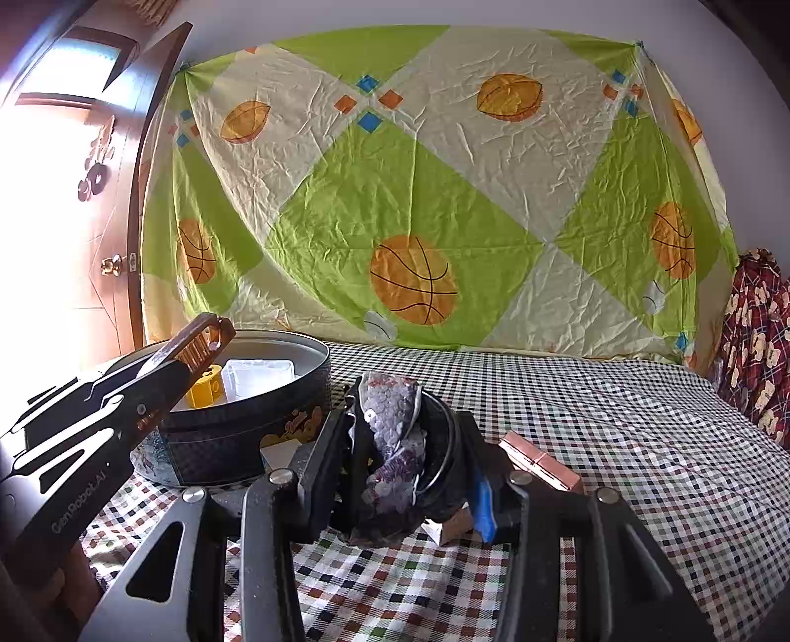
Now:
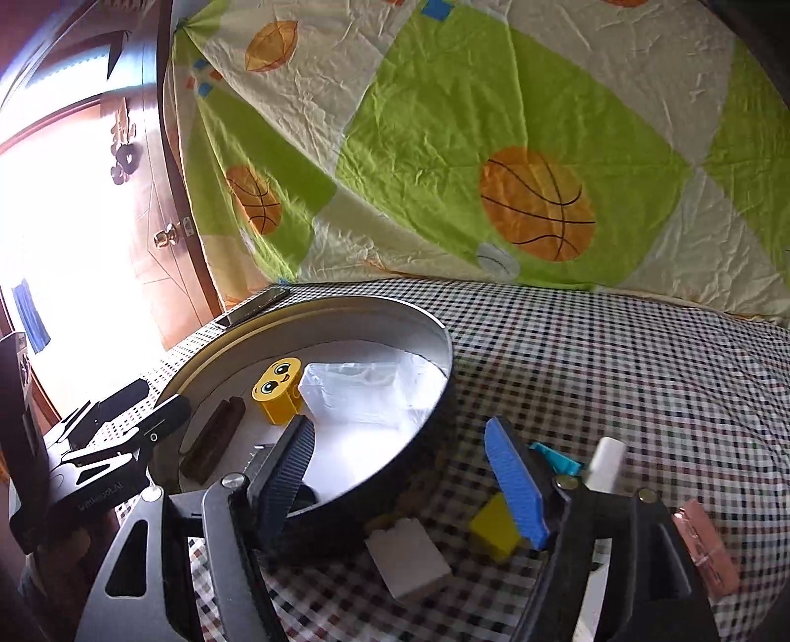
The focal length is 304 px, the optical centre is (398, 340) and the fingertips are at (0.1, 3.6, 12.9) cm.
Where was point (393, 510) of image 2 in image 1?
[281, 435]
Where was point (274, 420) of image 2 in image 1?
[195, 404]
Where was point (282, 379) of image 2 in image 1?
[206, 374]
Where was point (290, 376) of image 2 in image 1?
[212, 373]
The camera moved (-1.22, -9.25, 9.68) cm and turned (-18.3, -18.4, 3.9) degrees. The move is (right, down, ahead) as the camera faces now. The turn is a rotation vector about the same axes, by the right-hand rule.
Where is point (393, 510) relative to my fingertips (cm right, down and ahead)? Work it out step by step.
In image 1: (281, 435)
Lens distortion: large, but it mostly cancels out here
Without the rotation = (281, 435) rotated by (18.3, 18.4, -3.9) degrees = (390, 335)
Parallax in y = 335 - 510 = -175 px
Pixels from centre = 335 - 340 = -5 px
Depth = (focal length * move down - pixels from centre * move ahead) / parallax = (304 * (-9.25) - (-5) * 9.68) / (-175) = (-2812 - (-48.4)) / (-175) = -2763.6 / (-175) = 15.8 cm
Right of the camera: about -0.3 cm
Down from the camera: about 10.0 cm
Offset = (right, down, depth) - fingertips = (-0.3, 10.0, 15.8) - (0.1, 3.6, 12.9) = (-0.4, 6.4, 2.9) cm
Between the fingers? no
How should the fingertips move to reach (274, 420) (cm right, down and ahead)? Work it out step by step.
In image 1: (195, 404)
Lens distortion: too large to triangulate
Depth by eye: about 25.6 cm
Right of the camera: about -11.4 cm
Down from the camera: about 7.4 cm
Offset = (right, down, depth) - fingertips = (-11.4, 7.4, 25.6) - (0.1, 3.6, 12.9) = (-11.5, 3.8, 12.7) cm
Between the fingers? no
